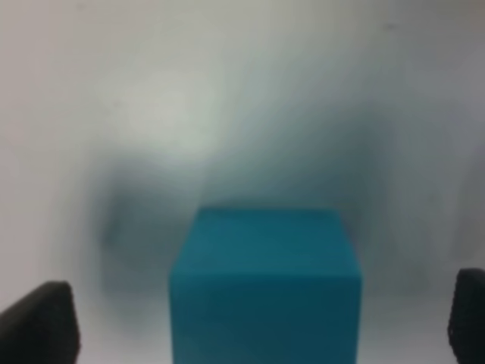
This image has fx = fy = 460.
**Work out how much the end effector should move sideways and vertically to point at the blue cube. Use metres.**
0.001 m right, then 0.020 m up

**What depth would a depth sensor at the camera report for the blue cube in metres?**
about 0.092 m

